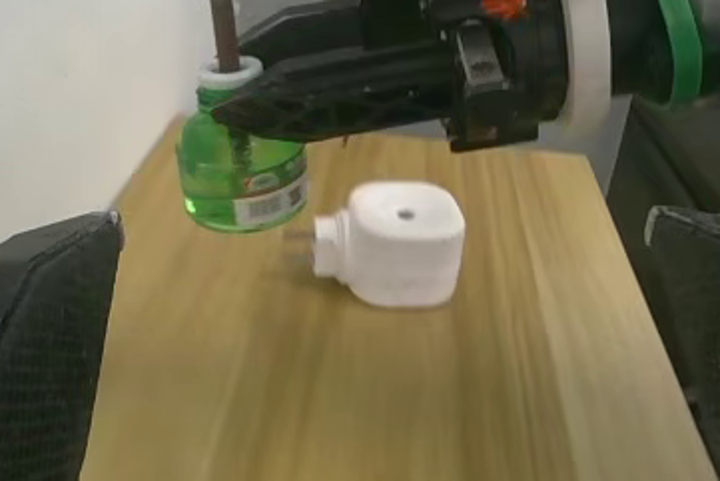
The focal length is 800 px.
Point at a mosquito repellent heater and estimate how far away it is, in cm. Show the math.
Position in the image: (387, 242)
Edges: (312, 244), (463, 244)
Apparent span = 463 − 312 = 151 px
Actual span ≈ 7.3 cm
Depth = focal length × actual span / apparent span = 800 × 7.3 / 151 = 38.7 cm
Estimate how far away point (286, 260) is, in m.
0.425
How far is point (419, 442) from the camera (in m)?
0.320
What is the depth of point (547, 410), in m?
0.339
